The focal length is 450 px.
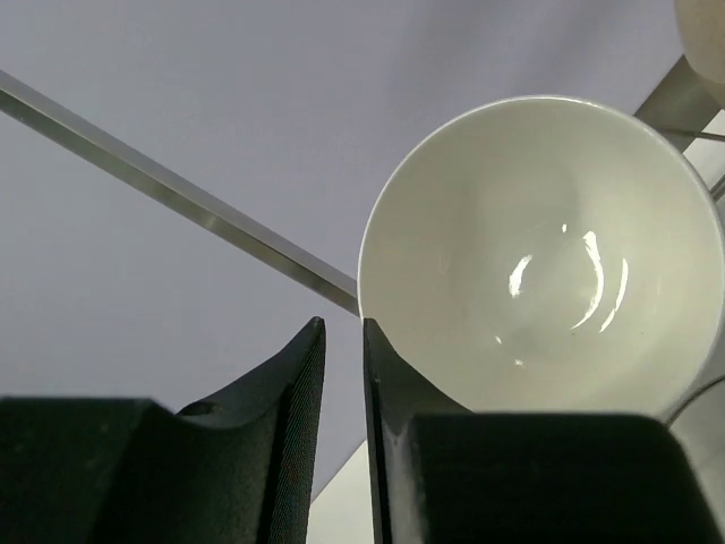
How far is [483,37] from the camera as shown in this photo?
0.311 metres

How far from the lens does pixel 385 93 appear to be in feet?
1.072

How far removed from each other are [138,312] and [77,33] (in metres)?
0.224

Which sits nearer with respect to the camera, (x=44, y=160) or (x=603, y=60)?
(x=603, y=60)

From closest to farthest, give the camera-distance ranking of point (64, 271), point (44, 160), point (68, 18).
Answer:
point (68, 18)
point (44, 160)
point (64, 271)

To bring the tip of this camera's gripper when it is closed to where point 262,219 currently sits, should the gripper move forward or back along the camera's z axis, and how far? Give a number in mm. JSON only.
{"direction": "forward", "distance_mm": 217}

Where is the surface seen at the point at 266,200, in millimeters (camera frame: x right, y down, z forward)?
(-76, -61, 360)

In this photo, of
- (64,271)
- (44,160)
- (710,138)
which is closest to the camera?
(710,138)

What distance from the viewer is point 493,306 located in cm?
18.4

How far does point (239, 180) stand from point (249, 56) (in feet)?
0.301

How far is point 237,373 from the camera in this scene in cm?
43.1

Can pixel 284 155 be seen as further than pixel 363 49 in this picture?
Yes

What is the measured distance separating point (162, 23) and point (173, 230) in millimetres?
153

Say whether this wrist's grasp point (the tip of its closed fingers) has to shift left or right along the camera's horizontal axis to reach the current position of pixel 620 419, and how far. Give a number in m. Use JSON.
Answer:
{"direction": "right", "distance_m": 0.026}

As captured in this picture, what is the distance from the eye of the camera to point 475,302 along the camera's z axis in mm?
183

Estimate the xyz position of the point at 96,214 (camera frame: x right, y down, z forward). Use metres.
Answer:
(-0.217, -0.049, 0.361)

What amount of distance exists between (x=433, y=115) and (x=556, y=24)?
103 millimetres

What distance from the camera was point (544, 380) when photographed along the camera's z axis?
0.548ft

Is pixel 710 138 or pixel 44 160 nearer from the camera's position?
pixel 710 138

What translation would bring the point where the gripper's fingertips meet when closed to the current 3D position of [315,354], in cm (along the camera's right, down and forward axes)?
(-0.6, 0.2, -3.7)

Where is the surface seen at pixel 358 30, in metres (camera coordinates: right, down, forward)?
(-0.002, -0.172, 0.309)

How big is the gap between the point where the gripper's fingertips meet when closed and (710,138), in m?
0.210

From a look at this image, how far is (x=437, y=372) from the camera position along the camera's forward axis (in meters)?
0.158

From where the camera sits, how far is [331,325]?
0.407 metres

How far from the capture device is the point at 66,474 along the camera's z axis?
3.1 centimetres

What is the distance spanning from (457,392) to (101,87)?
1.092ft

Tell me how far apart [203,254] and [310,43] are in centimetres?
18.8
